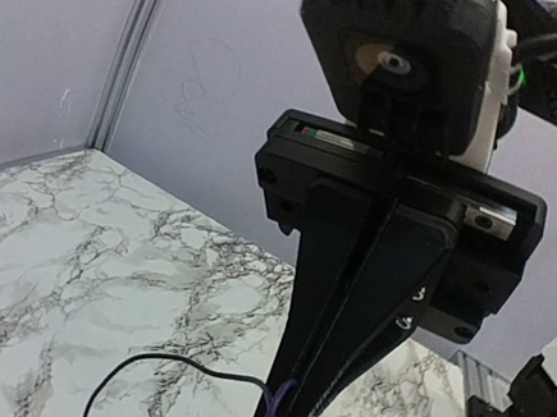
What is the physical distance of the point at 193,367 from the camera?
375mm

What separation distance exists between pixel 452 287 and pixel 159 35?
0.668 metres

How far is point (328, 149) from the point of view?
0.143 m

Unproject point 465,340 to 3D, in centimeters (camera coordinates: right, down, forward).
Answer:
(7.5, 5.1, 15.6)

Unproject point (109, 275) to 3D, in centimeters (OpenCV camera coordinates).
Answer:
(-18.1, 7.0, 43.4)

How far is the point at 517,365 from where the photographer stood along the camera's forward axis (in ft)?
2.027

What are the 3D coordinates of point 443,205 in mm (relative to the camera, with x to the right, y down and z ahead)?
(50, -2, 124)

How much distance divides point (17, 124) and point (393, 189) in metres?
0.592

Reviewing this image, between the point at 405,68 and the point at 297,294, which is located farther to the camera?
the point at 297,294

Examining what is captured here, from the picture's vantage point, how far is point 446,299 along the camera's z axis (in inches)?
6.01

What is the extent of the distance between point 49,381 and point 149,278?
189mm

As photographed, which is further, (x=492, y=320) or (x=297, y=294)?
(x=492, y=320)

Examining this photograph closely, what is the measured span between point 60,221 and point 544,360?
57.7 centimetres

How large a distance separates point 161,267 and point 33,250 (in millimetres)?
151

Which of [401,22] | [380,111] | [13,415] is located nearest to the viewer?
[401,22]

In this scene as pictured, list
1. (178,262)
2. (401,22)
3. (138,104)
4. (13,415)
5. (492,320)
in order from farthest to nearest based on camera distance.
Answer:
(138,104) > (492,320) > (178,262) > (13,415) > (401,22)

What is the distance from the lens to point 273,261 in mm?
625

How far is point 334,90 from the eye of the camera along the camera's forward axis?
0.326ft

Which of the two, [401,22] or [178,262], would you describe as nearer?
[401,22]

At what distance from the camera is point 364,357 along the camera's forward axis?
0.460ft

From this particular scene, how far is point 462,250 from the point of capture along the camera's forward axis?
137 millimetres

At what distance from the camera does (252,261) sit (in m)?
0.598

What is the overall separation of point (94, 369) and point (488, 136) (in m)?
0.334
